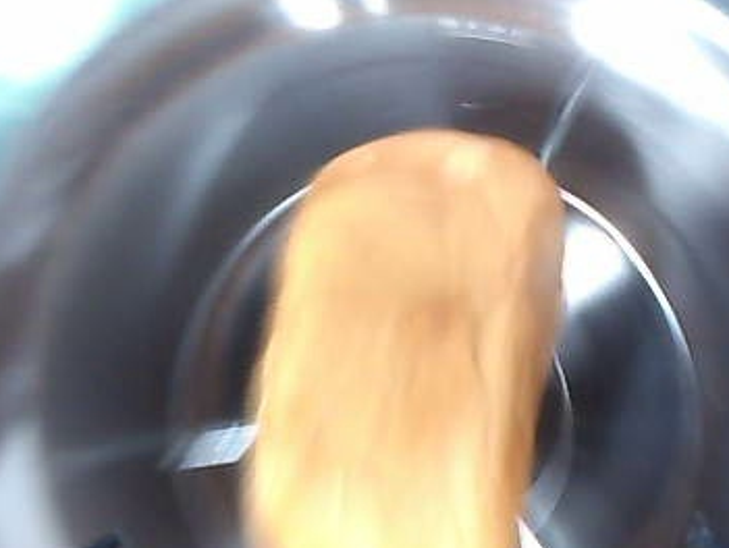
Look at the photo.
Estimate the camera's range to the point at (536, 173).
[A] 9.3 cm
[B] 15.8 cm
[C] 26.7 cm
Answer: B
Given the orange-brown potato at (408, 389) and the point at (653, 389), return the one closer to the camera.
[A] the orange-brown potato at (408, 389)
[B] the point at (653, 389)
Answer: A
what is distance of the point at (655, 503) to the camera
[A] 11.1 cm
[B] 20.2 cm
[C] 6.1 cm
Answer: B
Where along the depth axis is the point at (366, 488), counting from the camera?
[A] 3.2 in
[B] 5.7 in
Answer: B
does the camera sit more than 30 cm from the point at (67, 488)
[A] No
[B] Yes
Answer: A
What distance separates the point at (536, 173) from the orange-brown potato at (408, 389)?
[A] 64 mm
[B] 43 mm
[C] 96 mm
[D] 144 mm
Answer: B
